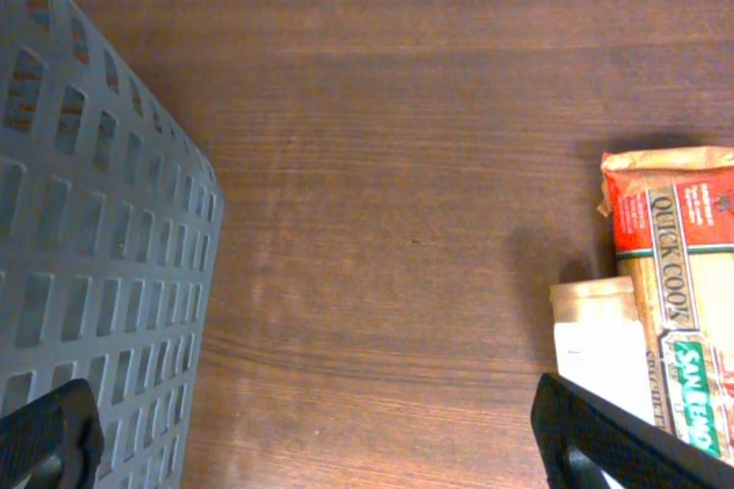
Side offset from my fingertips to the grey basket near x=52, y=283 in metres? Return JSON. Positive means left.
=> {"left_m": 0.103}
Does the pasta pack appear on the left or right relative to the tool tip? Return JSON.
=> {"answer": "right"}
